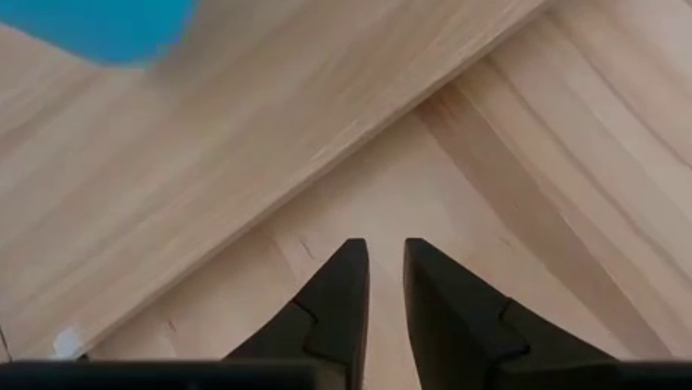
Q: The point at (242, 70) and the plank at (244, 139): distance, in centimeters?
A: about 3.9 cm
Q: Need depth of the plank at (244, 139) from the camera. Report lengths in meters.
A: about 0.261 m
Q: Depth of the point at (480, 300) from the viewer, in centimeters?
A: about 7.7 cm
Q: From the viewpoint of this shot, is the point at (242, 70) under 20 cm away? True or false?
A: false
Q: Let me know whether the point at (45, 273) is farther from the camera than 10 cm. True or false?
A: true
